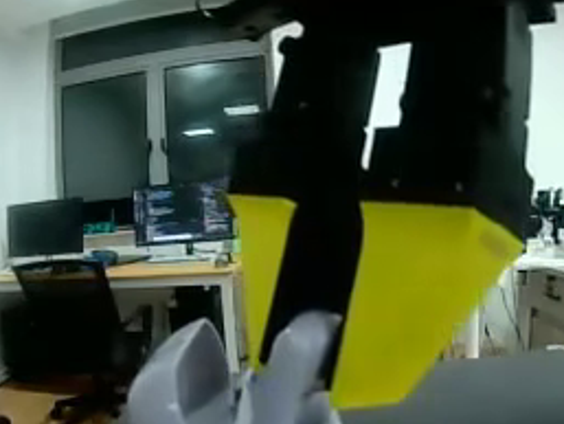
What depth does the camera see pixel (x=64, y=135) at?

I'd say 312.7 centimetres.

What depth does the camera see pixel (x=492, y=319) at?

I'd say 216.2 centimetres.

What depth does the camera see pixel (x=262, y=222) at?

I'd say 9.2 centimetres.

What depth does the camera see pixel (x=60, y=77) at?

I'd say 310.2 centimetres.

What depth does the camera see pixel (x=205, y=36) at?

I'd say 302.2 centimetres.

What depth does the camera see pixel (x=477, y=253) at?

I'd say 6.4 centimetres.

